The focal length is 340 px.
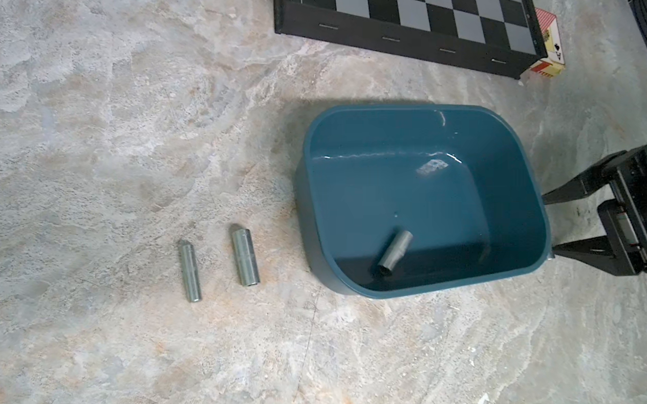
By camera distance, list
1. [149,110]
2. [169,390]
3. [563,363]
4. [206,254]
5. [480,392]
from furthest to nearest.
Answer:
[563,363]
[480,392]
[149,110]
[206,254]
[169,390]

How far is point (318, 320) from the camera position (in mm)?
316

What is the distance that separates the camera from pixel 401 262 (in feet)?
1.200

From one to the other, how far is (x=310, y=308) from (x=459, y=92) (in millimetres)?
338

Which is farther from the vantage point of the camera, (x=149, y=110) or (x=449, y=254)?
(x=449, y=254)

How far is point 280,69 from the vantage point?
0.395 m

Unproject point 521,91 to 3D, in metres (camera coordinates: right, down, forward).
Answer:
(0.267, -0.140, 0.537)

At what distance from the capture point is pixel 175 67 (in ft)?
1.138

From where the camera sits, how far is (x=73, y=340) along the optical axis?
0.234 metres

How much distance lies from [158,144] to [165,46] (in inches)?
4.19

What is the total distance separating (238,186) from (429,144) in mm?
226

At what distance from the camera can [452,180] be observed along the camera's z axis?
16.95 inches

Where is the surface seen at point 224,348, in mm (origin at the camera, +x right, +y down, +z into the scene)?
(-85, 117, 275)

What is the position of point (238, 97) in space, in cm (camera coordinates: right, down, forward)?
(-9.2, -10.1, 36.3)

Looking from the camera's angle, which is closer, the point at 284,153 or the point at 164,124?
the point at 164,124

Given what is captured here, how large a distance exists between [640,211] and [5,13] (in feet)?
2.028

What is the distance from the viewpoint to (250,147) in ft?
1.143

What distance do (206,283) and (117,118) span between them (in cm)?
16.7

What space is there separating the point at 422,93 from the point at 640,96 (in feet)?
1.360

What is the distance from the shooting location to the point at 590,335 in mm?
431

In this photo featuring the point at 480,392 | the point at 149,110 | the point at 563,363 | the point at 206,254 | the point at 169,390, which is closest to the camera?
the point at 169,390

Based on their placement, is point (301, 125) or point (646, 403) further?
point (646, 403)

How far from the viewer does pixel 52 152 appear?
0.274 metres
